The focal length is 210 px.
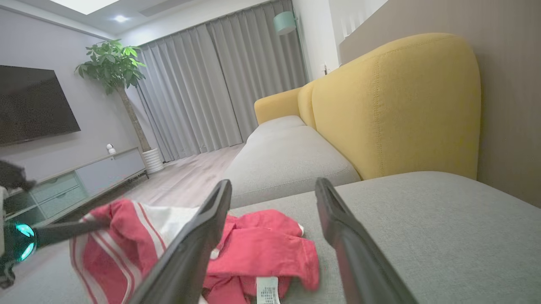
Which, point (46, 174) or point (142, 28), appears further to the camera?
point (142, 28)

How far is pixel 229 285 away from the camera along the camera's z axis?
0.250 metres

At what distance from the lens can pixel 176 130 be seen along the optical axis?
4.010 meters

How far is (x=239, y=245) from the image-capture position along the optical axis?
277 mm

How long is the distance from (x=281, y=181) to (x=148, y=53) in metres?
4.186

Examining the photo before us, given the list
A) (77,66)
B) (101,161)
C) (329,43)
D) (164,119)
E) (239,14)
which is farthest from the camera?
(164,119)

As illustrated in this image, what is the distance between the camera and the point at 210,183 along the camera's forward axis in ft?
6.773

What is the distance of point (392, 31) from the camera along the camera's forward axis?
909 millimetres

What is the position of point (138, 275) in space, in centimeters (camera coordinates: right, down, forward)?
(-17.3, 14.0, 26.7)

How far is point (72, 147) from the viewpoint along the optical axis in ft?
7.905

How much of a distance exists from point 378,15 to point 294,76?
2.820 m

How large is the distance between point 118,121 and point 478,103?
400.4 centimetres

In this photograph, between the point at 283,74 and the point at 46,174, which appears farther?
the point at 283,74

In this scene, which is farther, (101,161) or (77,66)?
(77,66)

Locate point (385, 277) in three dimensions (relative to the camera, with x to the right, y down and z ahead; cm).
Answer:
(3.3, 3.2, 6.0)

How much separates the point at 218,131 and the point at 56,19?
2594mm

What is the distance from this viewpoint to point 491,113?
526 millimetres

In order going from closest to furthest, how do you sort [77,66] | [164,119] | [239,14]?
[77,66] → [239,14] → [164,119]

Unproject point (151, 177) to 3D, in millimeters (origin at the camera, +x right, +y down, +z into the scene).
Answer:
(-1795, 140, 3110)

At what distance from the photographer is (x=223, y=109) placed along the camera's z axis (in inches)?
152.33

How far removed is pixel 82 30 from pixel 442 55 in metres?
4.222

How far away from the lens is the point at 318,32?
216.9 cm

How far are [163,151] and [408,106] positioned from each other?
439.8 cm
